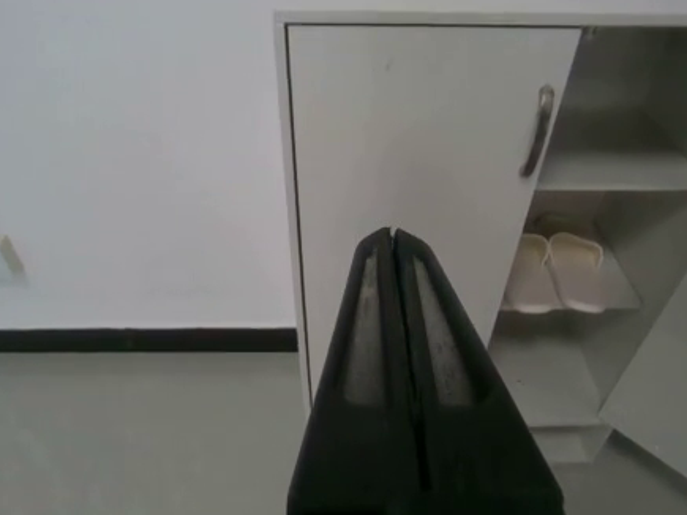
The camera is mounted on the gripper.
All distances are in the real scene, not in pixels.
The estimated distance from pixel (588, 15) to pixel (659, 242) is 38.0cm.
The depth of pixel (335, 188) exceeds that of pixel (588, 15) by 8.7cm.
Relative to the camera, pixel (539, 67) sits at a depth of 41.0cm.
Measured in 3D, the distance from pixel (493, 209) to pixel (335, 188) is 15.5cm.
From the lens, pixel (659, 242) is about 65.1cm away.
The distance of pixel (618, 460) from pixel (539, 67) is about 74.9cm.
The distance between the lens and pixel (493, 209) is 50.1cm.
